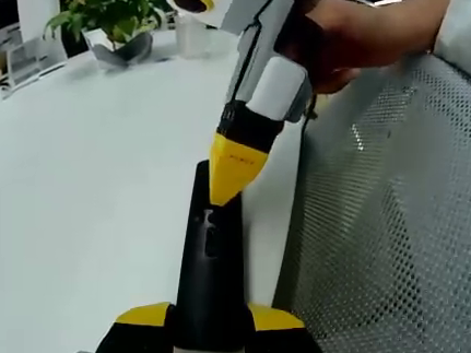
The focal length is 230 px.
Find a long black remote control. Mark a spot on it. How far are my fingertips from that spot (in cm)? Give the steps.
Where the fingertips would meet: at (207, 278), depth ≈ 12.4 cm
Long black remote control: at (205, 258), depth ≈ 13.0 cm
Forward = object depth - fingertip depth = 13.0 - 12.4 = 0.6 cm
Right of the fingertips ≈ -0.1 cm
Down from the fingertips ≈ -1.0 cm
Total distance = √(forward² + right² + down²) = √(0.6² + (-0.1)² + (-1.0)²) = 1.2 cm
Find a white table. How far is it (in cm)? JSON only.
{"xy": [47, 214], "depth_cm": 17.5}
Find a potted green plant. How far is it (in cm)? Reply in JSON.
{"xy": [113, 12], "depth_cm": 44.5}
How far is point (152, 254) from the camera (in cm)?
15.2
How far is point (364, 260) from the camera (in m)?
0.114
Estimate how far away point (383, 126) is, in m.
0.137
